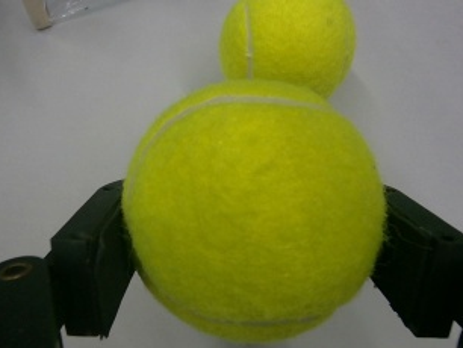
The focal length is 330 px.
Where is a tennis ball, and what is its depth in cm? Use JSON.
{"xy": [254, 198], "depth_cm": 6.2}
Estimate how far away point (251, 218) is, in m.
0.062
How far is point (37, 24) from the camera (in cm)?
20.9
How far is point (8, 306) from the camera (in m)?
0.055
